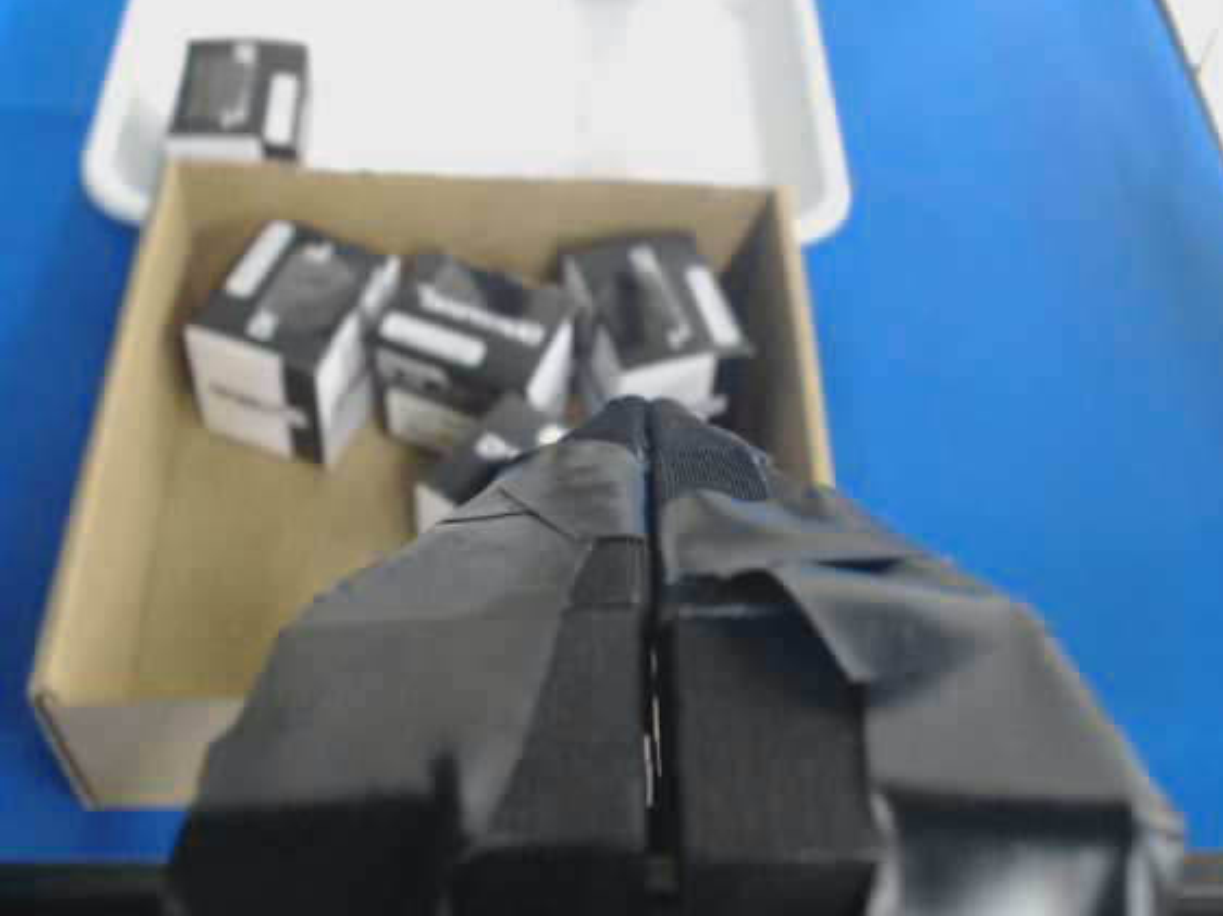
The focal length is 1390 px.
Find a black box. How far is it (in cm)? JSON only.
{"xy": [277, 351], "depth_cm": 41.7}
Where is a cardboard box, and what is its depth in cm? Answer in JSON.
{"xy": [205, 536], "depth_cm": 43.2}
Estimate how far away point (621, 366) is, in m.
0.428
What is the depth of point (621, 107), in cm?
59.2
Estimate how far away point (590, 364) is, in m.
0.455
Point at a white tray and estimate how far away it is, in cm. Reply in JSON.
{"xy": [490, 29], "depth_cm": 61.9}
